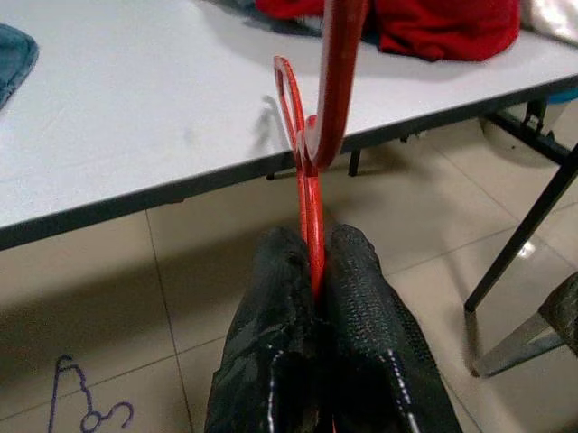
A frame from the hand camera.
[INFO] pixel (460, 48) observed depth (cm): 31.9
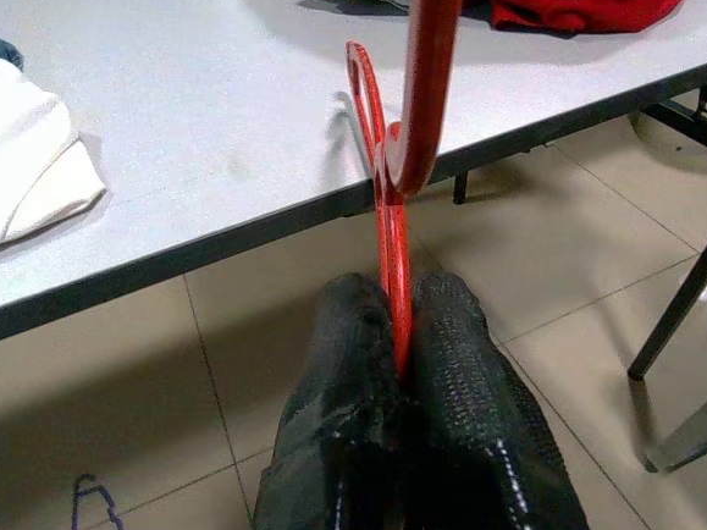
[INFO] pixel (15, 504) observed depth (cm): 85.3
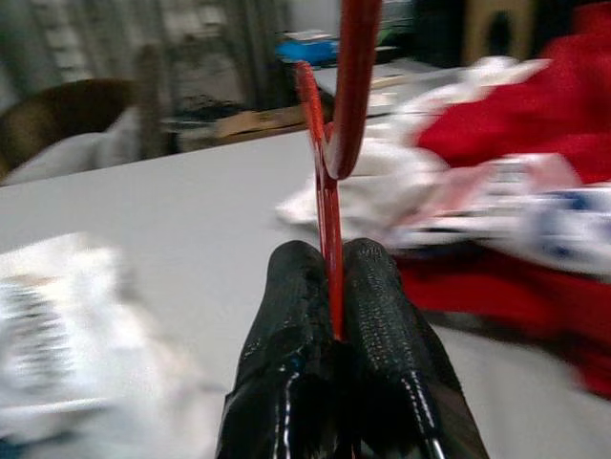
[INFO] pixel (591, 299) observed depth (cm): 18.6
